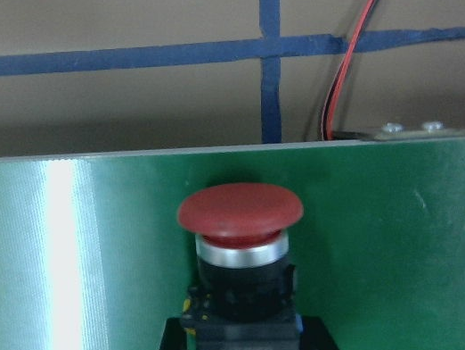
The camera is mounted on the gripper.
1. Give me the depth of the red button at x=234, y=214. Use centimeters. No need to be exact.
13cm from the camera.
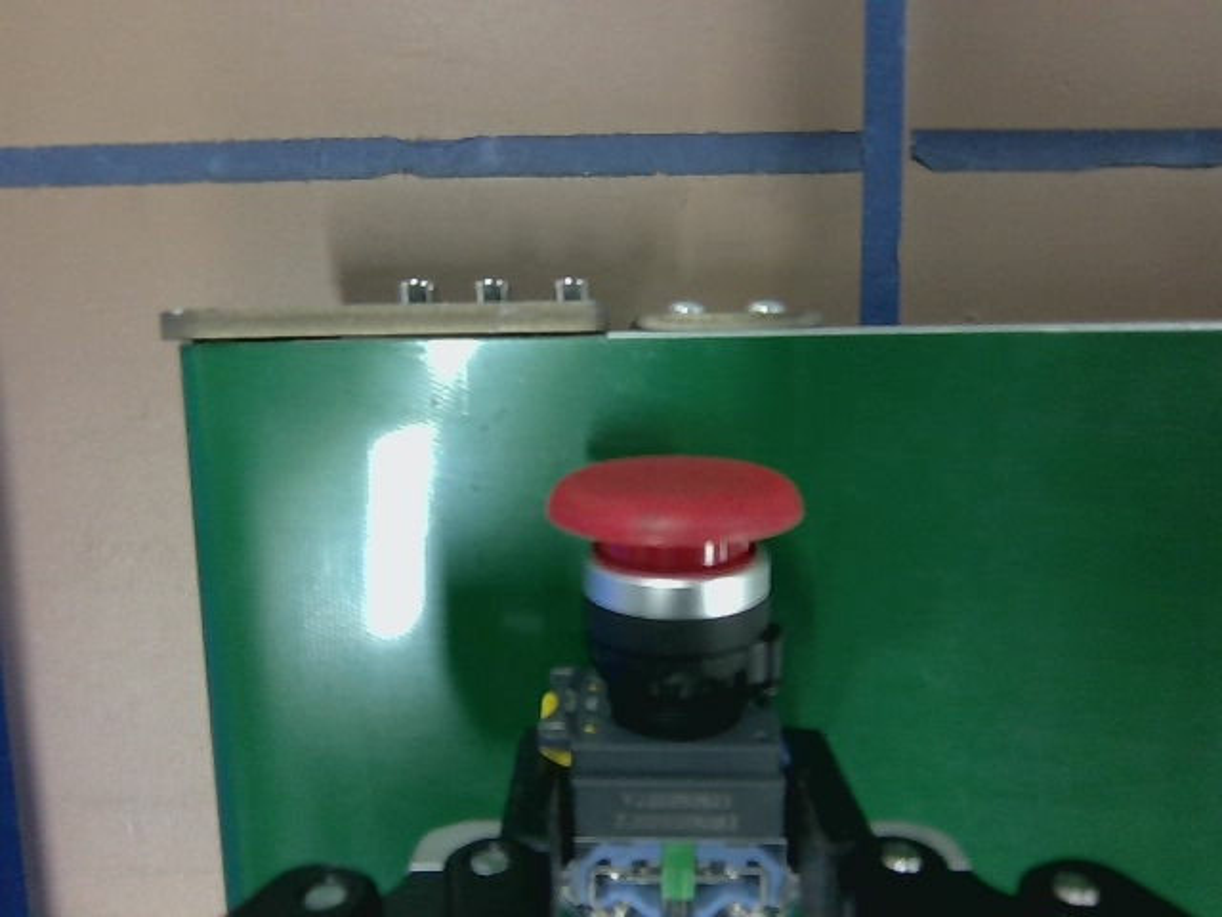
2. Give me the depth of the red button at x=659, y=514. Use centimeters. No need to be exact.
13cm from the camera.
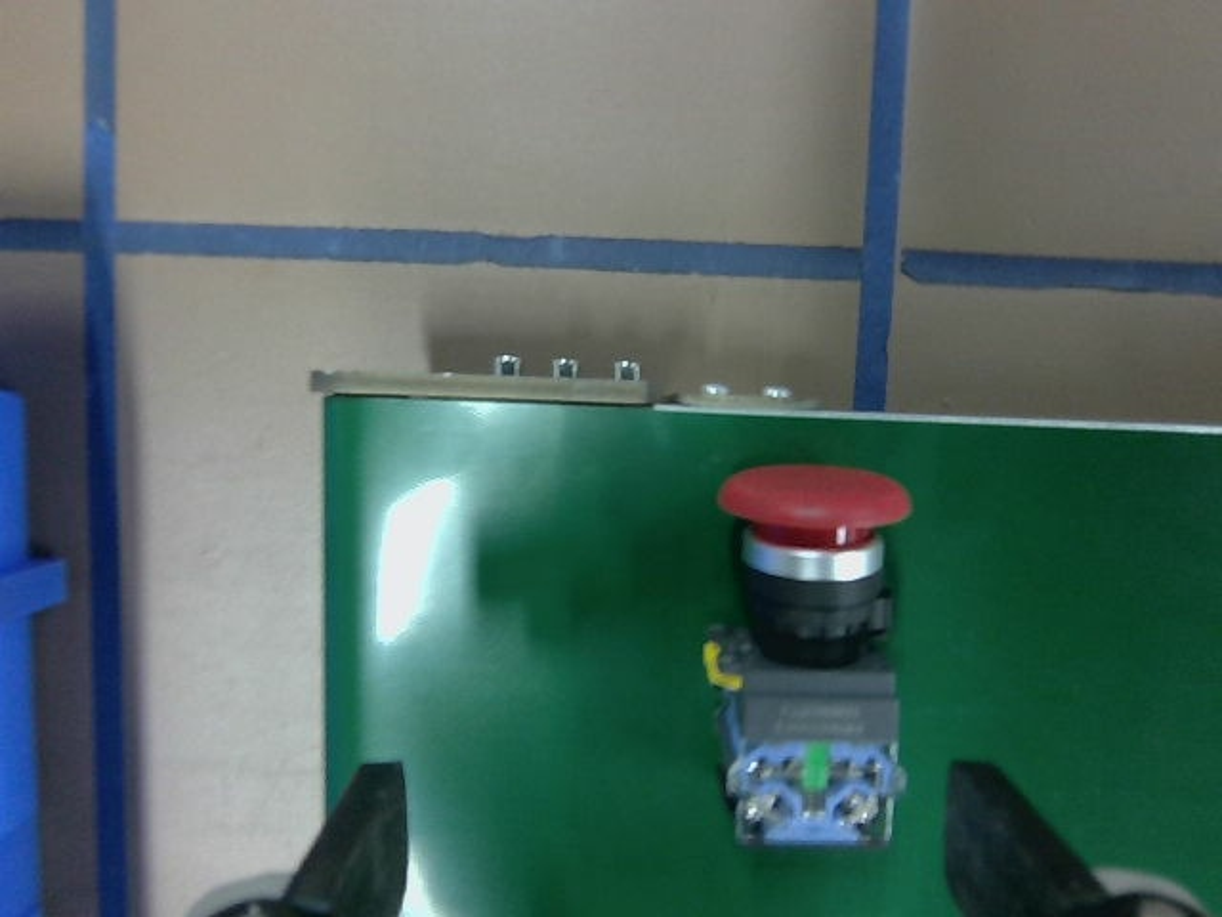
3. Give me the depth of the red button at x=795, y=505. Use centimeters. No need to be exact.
20cm from the camera.
